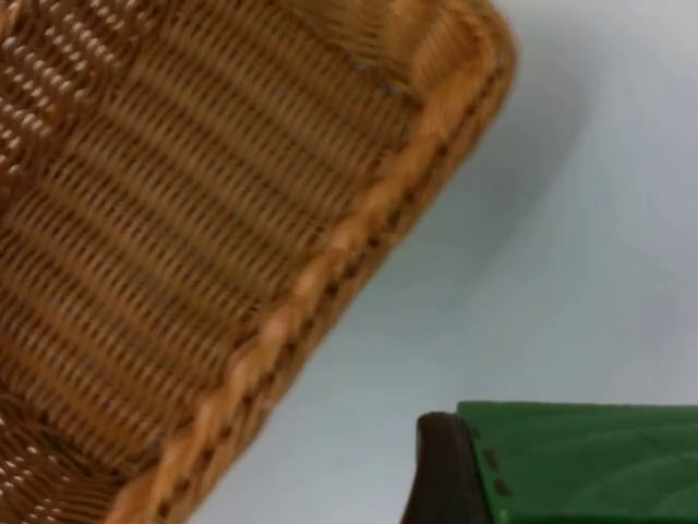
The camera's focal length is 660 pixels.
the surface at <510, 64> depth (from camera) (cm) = 25.9
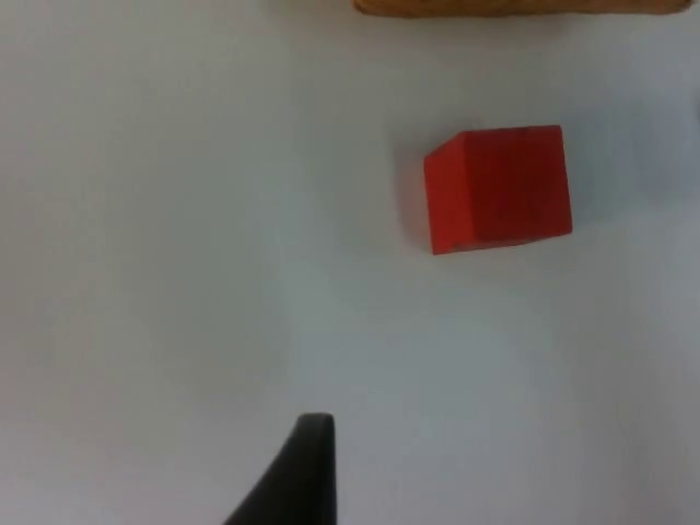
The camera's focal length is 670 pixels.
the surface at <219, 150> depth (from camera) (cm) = 31.2
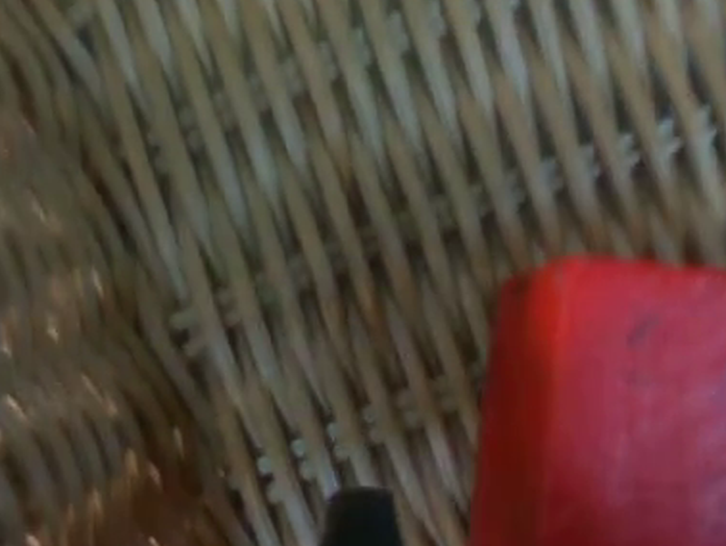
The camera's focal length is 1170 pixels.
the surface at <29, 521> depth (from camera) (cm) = 12.4
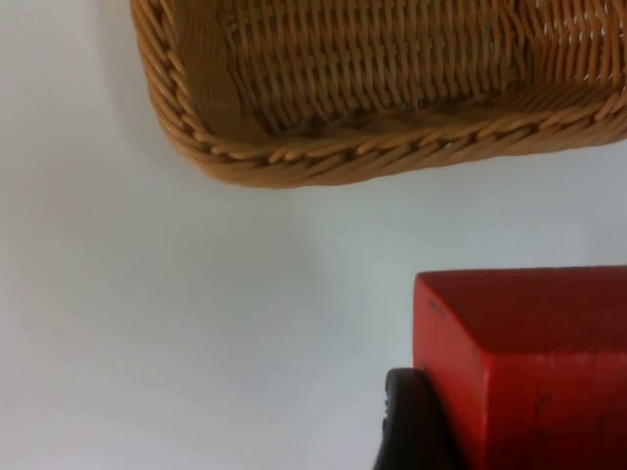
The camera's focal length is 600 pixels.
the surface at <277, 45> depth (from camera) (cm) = 26.6
